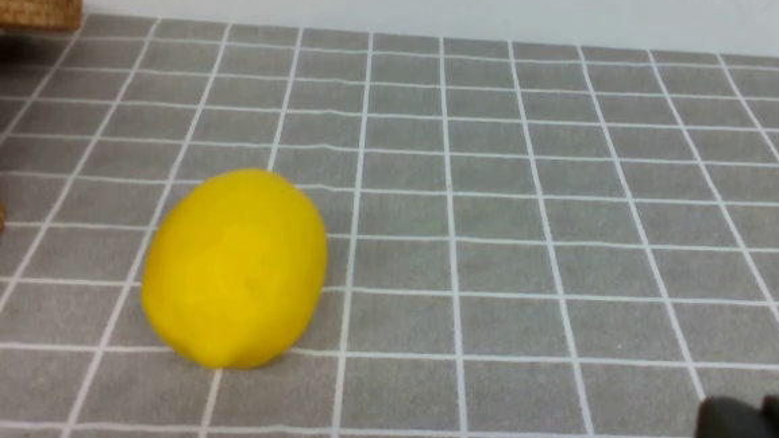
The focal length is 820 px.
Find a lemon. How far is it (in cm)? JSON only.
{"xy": [235, 266], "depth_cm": 25.5}
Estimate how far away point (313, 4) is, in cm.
43.3
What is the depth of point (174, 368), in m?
0.265
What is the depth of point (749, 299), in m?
0.315
